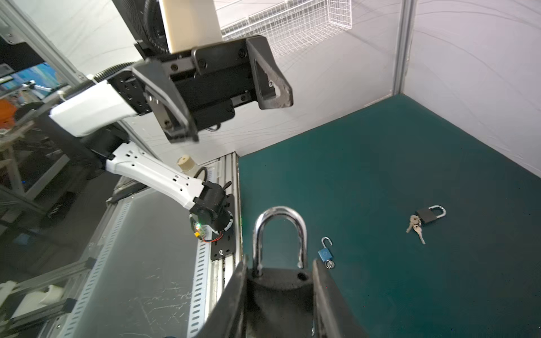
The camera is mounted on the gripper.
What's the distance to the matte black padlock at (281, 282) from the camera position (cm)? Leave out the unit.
8.5
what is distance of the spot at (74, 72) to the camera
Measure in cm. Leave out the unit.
54.4
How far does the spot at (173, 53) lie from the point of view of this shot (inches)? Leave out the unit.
6.7
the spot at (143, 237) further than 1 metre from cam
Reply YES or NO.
NO
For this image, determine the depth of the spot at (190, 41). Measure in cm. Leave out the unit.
17.7
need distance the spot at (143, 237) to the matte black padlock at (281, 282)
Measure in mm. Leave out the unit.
746
